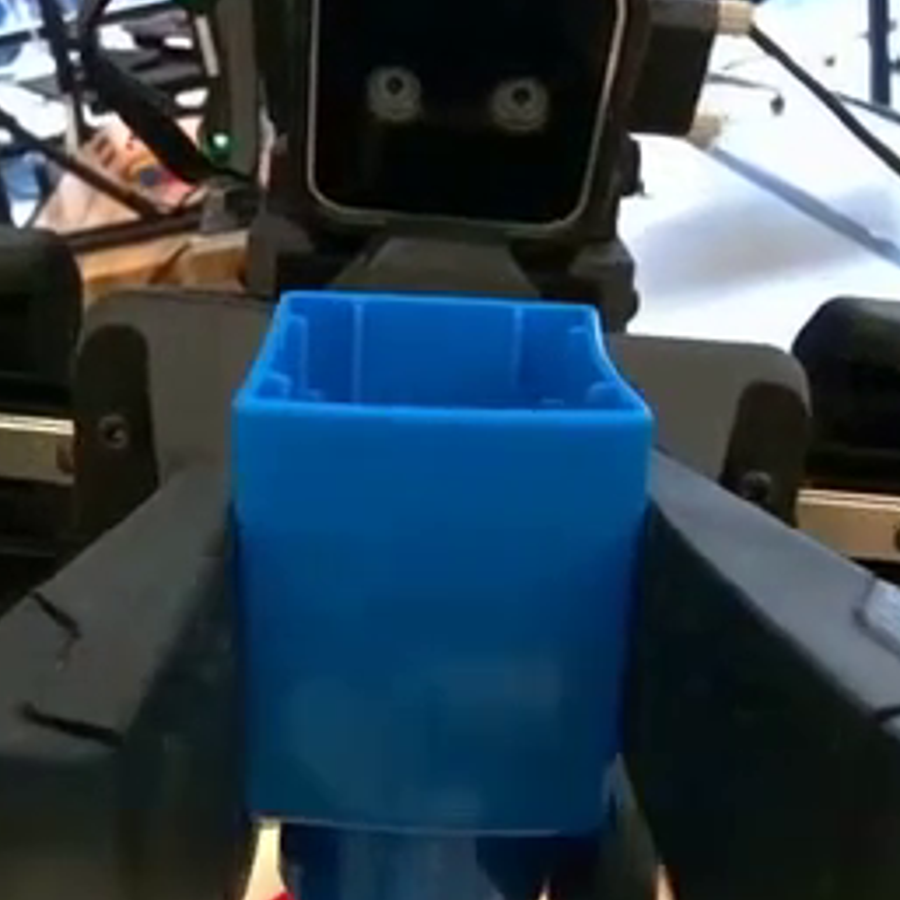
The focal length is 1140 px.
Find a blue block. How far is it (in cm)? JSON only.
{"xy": [442, 418], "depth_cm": 8.5}
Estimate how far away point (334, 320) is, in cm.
11.2
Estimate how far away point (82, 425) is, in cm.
15.1
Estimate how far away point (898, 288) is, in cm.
298.4
